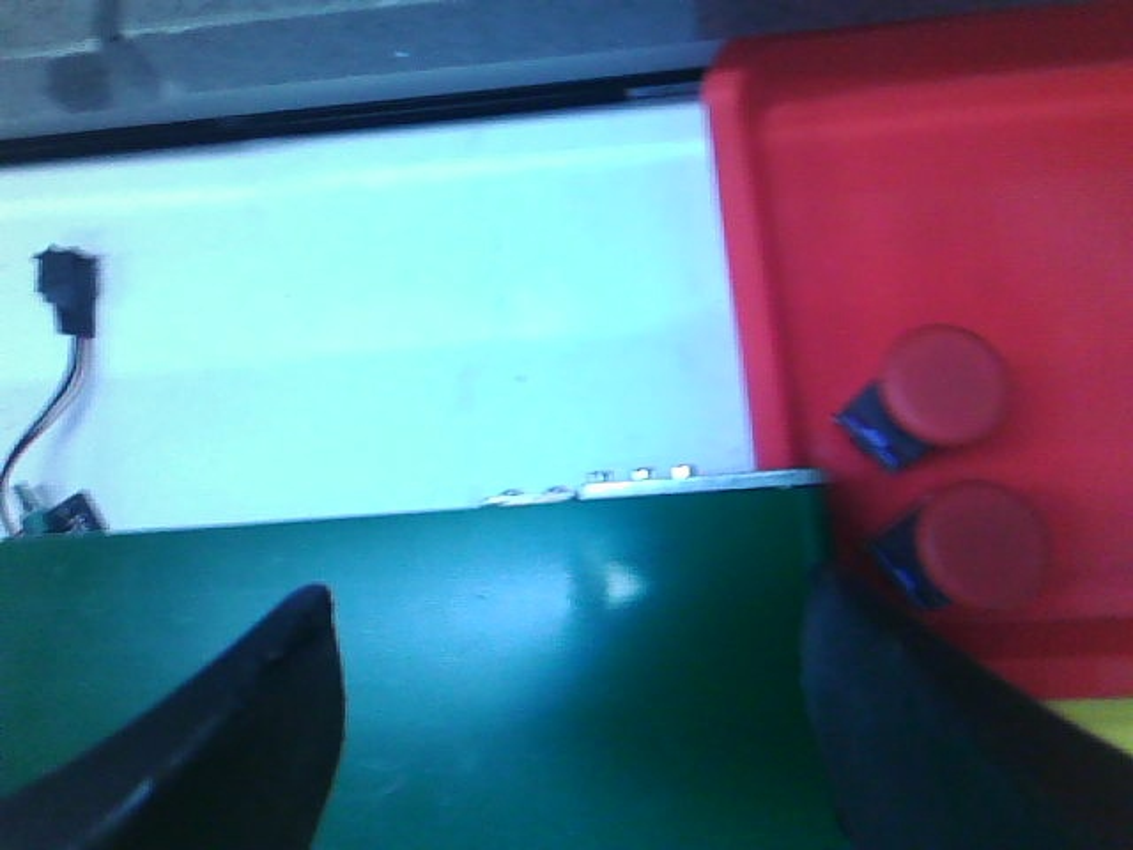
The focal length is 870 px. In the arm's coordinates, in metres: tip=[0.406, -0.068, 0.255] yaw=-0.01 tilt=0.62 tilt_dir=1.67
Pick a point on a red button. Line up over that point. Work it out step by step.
Red button: at (942, 381)
Spot straight below the gripper: (623, 636)
Error right in the image ≈ 0.101 m
Error up in the image ≈ 0.074 m
Image right, in the arm's axes = (cos(yaw), sin(yaw)) = (cos(-0.01), sin(-0.01)) = (1.000, -0.010)
Image up, in the arm's axes = (-sin(yaw), cos(yaw)) = (0.010, 1.000)
Move = error right × image right + error up × image up = 0.101 × (1.000, -0.010) + 0.074 × (0.010, 1.000) = (0.102, 0.073) m
New position = tip + move = (0.406, -0.068) + (0.102, 0.073) = (0.508, 0.005) m
Length of the move = √(0.102² + 0.073²) = 0.125 m
Lined up before moving (within 0.02 m)? 0.125 ≥ 0.02, so no
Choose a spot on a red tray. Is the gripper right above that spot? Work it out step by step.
Red tray: at (923, 172)
Spot straight below the gripper: (623, 636)
Error right in the image ≈ 0.127 m
Error up in the image ≈ 0.181 m
Image right, in the arm's axes = (cos(yaw), sin(yaw)) = (cos(-0.01), sin(-0.01)) = (1.000, -0.010)
Image up, in the arm's axes = (-sin(yaw), cos(yaw)) = (0.010, 1.000)
Move = error right × image right + error up × image up = 0.127 × (1.000, -0.010) + 0.181 × (0.010, 1.000) = (0.129, 0.180) m
New position = tip + move = (0.406, -0.068) + (0.129, 0.180) = (0.535, 0.112) m
Length of the move = √(0.129² + 0.180²) = 0.221 m
Lined up (within 0.02 m)? 0.221 ≥ 0.02, so no
